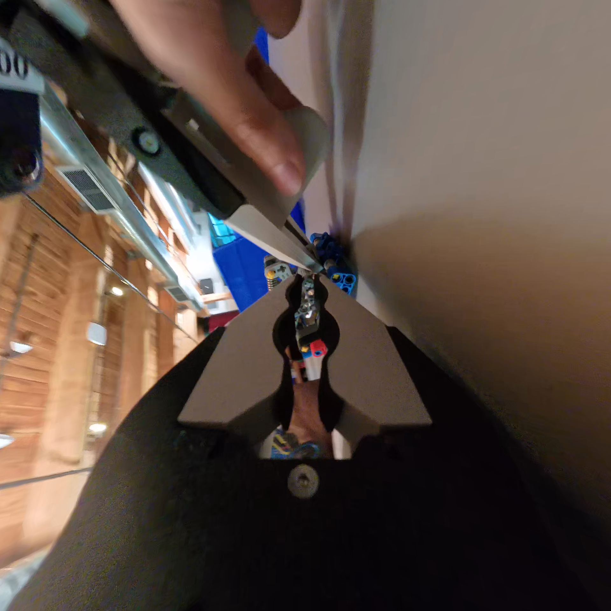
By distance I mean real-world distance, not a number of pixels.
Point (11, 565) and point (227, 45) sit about 306.4 centimetres from each other.
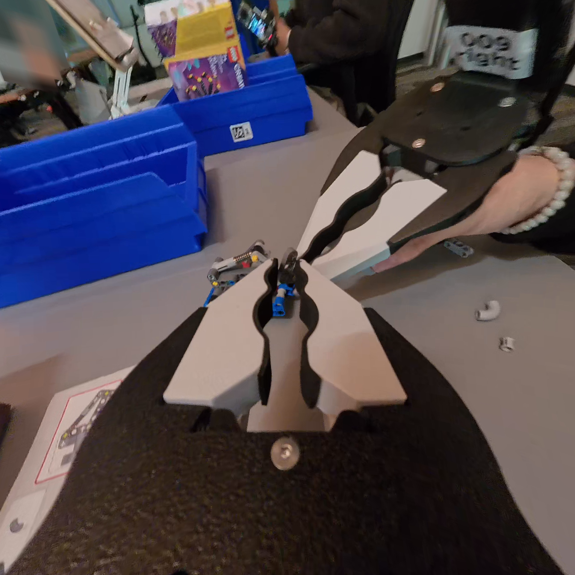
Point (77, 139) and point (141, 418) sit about 44.5 centimetres from each other.
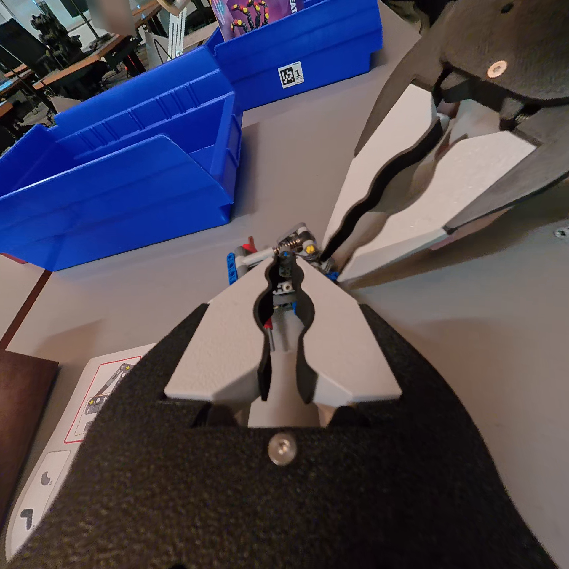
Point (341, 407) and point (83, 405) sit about 22.8 centimetres from each other.
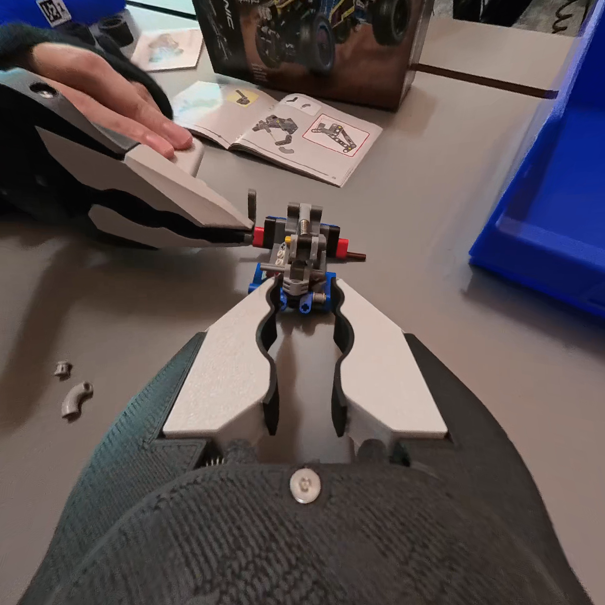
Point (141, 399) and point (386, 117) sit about 35.3 centimetres from each other.
